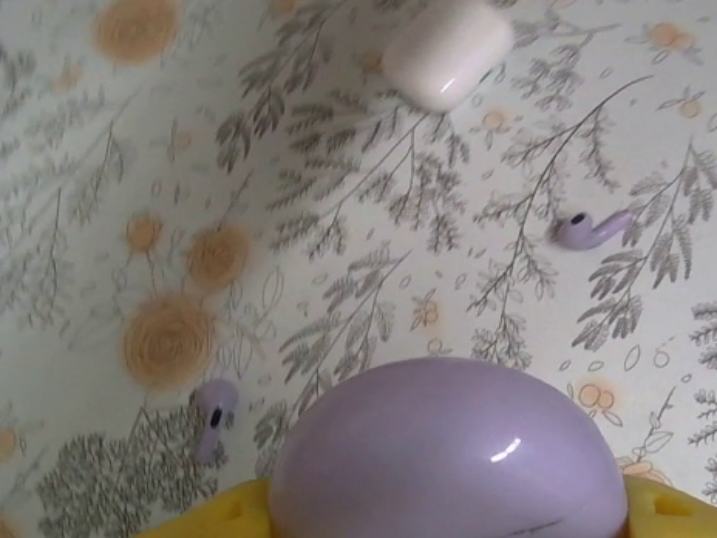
Prompt: What does the white pod at (444,53) measure across? In centimetres, please. Answer in a sentence.
Response: I'd estimate 5.8 centimetres.

Prompt: Compare the depth of the round lilac pod at (448,503) and the white pod at (444,53). Which is farther? Answer in a sentence.
Response: The white pod is further.

Prompt: The small lilac earbud at (578,232) is how far from the camera? In centimetres, please. Answer in a sentence.
Response: I'd estimate 24.4 centimetres.

